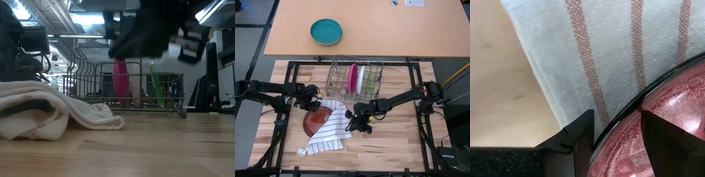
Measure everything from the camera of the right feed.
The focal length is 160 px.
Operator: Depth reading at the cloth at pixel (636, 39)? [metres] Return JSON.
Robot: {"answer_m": 0.09}
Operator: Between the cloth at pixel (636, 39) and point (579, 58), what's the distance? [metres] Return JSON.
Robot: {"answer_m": 0.03}
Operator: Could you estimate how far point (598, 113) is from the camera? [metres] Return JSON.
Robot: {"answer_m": 0.11}
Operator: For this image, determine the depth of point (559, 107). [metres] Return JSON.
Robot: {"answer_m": 0.10}
